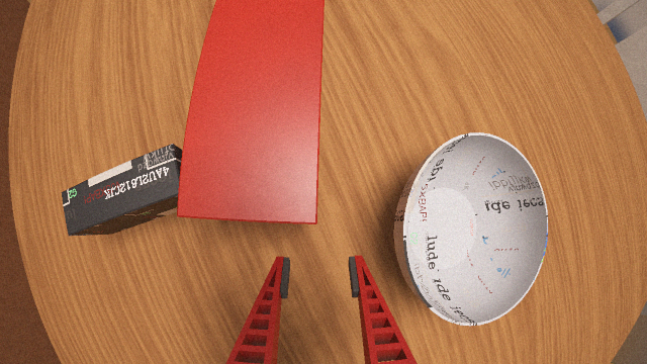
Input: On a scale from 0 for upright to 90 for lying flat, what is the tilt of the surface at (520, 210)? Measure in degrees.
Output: 20
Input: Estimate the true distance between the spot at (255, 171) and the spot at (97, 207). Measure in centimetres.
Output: 9.8
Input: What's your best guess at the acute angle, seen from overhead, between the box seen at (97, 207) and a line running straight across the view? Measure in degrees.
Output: 19
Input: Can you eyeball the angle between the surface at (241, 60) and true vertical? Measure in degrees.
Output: 90
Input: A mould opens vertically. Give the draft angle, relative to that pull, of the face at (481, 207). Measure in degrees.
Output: 43
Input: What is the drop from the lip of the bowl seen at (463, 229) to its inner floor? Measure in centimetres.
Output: 5.2
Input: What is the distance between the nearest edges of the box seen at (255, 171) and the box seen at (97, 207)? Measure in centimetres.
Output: 0.5
